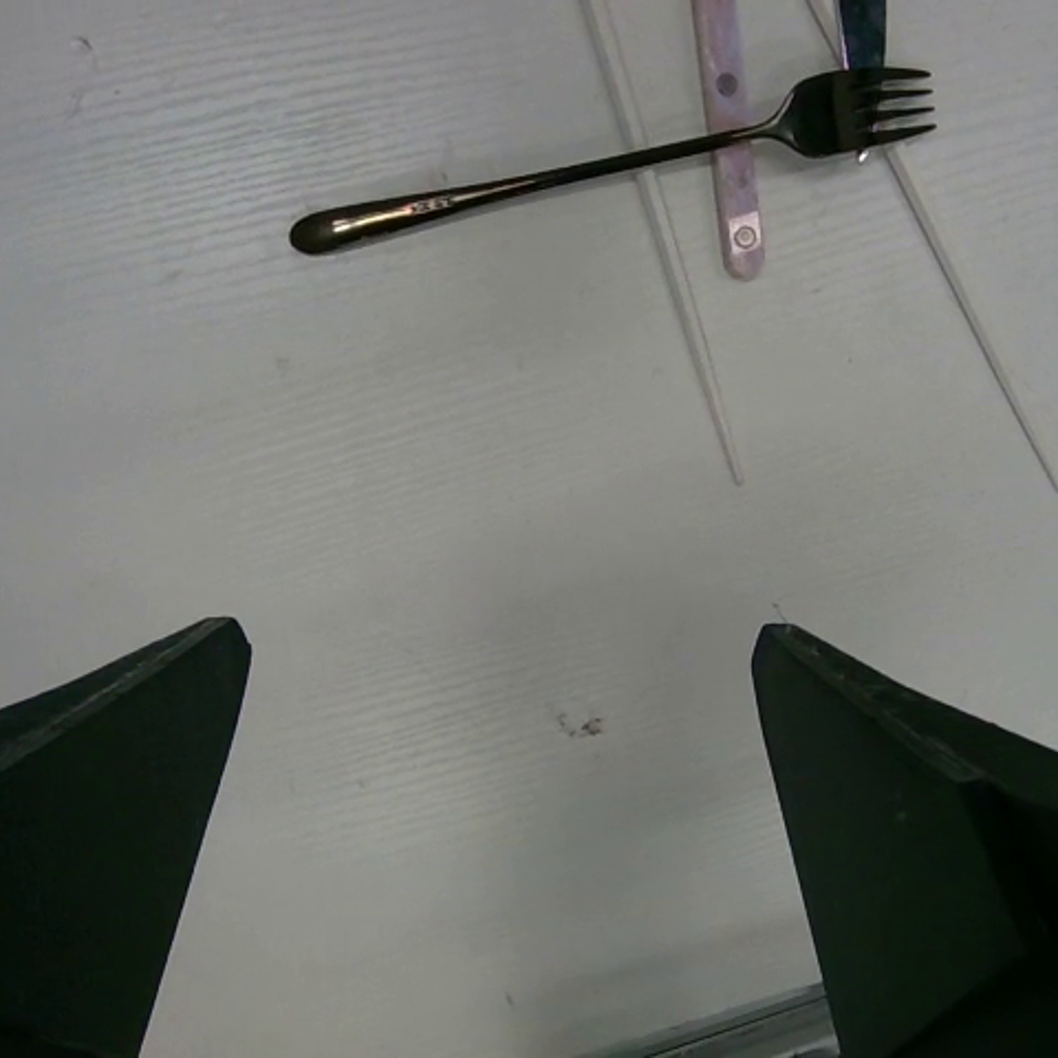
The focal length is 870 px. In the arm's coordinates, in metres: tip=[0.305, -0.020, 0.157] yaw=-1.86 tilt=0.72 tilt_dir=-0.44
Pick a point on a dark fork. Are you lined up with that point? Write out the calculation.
Dark fork: at (834, 111)
Spot straight below the gripper: (459, 522)
Error right in the image ~ 0.115 m
Error up in the image ~ 0.128 m
Image right, in the arm's axes = (cos(yaw), sin(yaw)) = (cos(-1.86), sin(-1.86)) = (-0.285, -0.958)
Image up, in the arm's axes = (-sin(yaw), cos(yaw)) = (0.958, -0.285)
Move = error right * image right + error up * image up = 0.115 * (-0.285, -0.958) + 0.128 * (0.958, -0.285) = (0.090, -0.147) m
Goal = tip + move = (0.305, -0.020) + (0.090, -0.147) = (0.395, -0.167) m
Length of the move = sqrt(0.090**2 + (-0.147)**2) = 0.172 m
Lined up (within 0.02 m)? 0.172 >= 0.02, so no
